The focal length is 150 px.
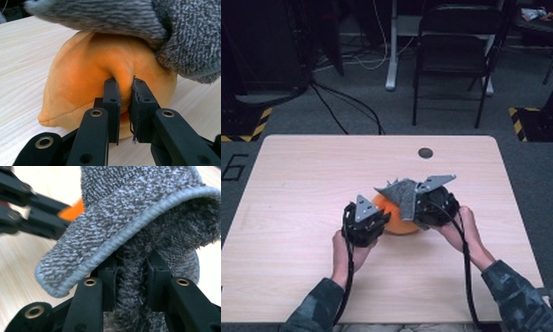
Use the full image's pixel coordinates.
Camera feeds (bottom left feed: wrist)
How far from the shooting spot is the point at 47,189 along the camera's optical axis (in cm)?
28.9

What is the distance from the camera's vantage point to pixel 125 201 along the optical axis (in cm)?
7.3

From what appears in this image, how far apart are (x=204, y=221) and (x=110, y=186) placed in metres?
0.059

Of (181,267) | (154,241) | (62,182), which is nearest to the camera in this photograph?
(154,241)

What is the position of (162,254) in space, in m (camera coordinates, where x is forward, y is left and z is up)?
(0.099, -0.035, -0.003)

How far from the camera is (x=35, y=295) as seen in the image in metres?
0.201

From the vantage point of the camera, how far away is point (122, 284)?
0.086m

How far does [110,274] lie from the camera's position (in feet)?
0.247

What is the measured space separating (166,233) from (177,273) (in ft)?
0.148

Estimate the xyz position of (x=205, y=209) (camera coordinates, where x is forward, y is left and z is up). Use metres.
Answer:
(0.082, -0.054, 0.022)

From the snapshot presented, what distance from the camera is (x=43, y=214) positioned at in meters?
0.117

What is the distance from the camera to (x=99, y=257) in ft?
0.235

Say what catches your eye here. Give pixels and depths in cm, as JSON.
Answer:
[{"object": "grey cloth", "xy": [148, 207], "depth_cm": 6.9}]

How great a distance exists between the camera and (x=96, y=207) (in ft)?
0.254

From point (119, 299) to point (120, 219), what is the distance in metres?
0.045

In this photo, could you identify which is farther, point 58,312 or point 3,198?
point 3,198

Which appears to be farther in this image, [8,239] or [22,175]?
[22,175]

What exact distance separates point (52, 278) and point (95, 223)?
0.115 feet
